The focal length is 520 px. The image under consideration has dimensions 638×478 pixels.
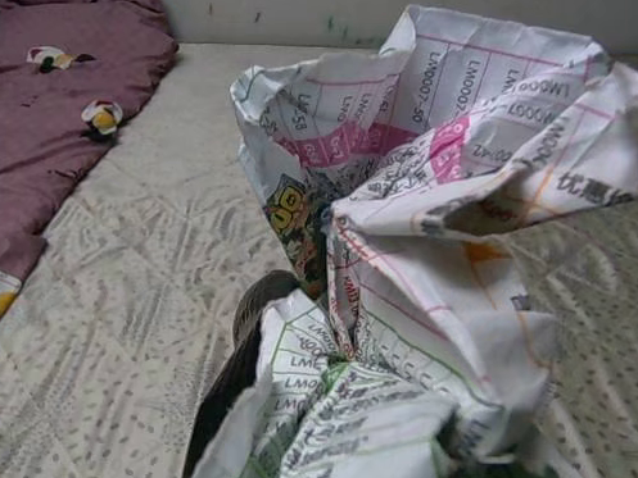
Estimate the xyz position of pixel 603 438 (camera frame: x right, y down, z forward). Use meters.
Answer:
(0.261, 0.185, 0.491)

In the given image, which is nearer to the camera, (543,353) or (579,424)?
(543,353)

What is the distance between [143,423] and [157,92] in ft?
2.59

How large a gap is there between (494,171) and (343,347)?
35mm

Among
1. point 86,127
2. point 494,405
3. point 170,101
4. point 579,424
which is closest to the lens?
point 494,405

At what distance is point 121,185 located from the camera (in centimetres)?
80.2

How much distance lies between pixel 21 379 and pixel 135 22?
3.071ft

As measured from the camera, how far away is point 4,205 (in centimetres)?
69.5

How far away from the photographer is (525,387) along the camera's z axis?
0.226 feet

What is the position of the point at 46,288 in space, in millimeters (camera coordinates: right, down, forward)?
(-332, 61, 614)

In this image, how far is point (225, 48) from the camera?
1.31 metres

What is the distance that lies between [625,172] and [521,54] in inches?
1.50

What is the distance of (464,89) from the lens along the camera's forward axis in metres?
0.10

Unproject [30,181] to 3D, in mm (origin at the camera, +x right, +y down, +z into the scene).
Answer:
(-426, -85, 746)

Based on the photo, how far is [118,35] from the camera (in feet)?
3.78

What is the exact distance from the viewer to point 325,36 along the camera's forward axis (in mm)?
1345

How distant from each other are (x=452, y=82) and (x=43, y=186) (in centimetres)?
77.6

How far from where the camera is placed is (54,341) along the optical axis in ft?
1.80

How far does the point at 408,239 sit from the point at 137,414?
47.7 centimetres

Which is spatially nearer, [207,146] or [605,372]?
[605,372]

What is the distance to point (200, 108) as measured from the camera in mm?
1027

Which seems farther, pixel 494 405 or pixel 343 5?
pixel 343 5

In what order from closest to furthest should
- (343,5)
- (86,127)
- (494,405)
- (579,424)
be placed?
(494,405) < (579,424) < (86,127) < (343,5)
